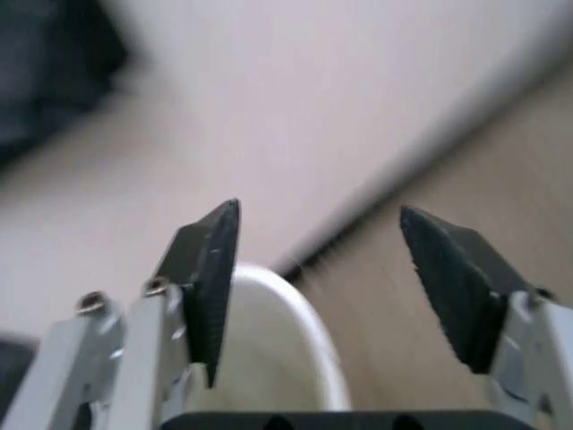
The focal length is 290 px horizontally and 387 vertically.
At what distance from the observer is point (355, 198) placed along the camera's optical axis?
1.920 feet

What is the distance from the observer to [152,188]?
0.458m

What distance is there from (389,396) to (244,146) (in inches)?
13.87

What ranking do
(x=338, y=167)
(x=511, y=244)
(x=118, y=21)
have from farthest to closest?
(x=338, y=167)
(x=511, y=244)
(x=118, y=21)

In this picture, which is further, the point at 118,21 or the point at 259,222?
the point at 259,222

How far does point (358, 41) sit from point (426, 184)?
0.257 metres

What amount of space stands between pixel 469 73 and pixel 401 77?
0.157 meters

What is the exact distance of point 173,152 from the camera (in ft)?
1.471

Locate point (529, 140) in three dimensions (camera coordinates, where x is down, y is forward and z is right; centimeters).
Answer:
(-10.5, 52.1, 44.5)

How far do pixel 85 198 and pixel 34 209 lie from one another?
66 mm

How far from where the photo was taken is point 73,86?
0.327 m

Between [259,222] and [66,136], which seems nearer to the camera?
[66,136]

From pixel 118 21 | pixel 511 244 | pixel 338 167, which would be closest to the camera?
pixel 118 21

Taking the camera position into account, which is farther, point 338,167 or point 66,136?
point 338,167

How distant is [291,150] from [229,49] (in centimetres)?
15.8

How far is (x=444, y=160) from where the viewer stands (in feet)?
1.936

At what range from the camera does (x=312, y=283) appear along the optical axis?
582 mm

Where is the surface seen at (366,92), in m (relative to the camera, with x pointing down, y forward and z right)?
(-0.163, 0.507, 0.144)

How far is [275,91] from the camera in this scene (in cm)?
45.9

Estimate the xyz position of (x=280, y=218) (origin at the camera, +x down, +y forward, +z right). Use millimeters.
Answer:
(1, 548, -7)

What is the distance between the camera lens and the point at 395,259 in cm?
51.9

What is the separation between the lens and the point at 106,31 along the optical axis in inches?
12.72

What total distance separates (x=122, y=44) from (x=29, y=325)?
388 millimetres
